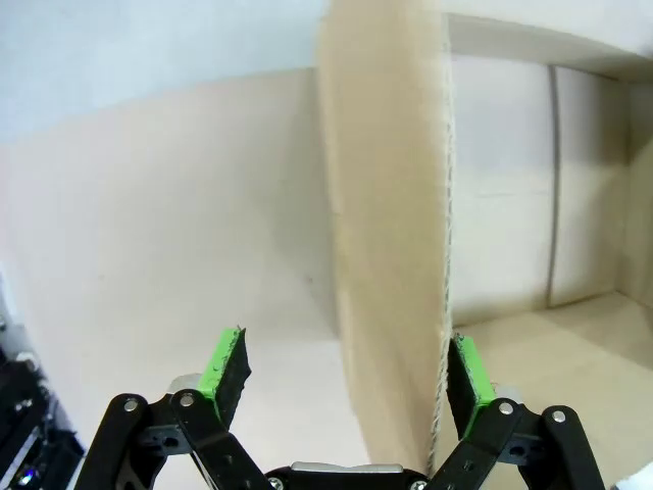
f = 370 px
Operator: Depth reading at the surface at (56, 173)?
Robot: About 262 mm
Operator: Distance of the surface at (56, 173) relative to the surface at (32, 285)?
Robot: About 122 mm
Operator: Depth reading at the surface at (167, 55)?
Robot: About 252 mm
